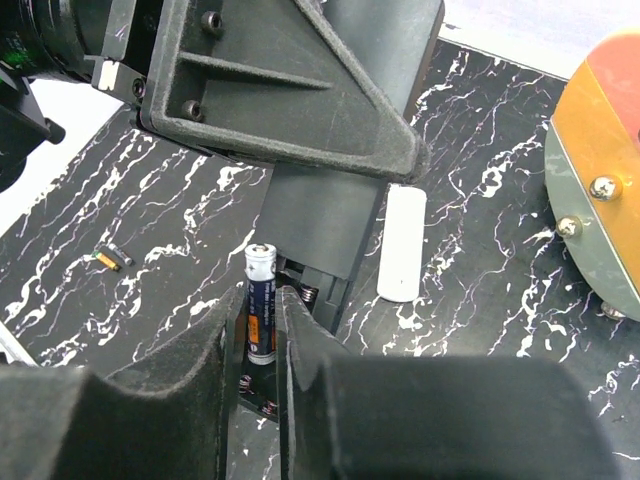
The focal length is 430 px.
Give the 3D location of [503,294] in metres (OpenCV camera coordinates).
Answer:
(0.200, 0.060, 0.494)

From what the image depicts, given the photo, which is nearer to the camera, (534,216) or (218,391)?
(218,391)

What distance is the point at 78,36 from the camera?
0.160m

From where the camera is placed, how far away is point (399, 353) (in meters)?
0.483

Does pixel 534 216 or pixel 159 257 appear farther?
pixel 159 257

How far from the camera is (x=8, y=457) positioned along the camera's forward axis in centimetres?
2.9

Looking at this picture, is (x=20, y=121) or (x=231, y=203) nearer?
(x=20, y=121)

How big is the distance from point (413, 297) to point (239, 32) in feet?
1.317

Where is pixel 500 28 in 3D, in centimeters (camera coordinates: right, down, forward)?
(24.6, -29.0, 61.8)

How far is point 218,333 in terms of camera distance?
0.103 meters

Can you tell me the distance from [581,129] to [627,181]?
7.1 cm

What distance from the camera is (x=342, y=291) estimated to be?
14.2cm

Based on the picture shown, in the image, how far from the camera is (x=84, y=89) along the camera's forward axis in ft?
2.140

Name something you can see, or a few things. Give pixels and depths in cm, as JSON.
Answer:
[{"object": "blue battery", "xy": [260, 264], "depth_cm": 13.2}, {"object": "black remote", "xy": [336, 225], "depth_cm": 13.9}]

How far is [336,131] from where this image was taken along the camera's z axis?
133 mm

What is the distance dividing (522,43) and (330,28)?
59.0 cm

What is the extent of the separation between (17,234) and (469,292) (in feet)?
2.135

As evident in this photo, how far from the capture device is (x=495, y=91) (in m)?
0.602
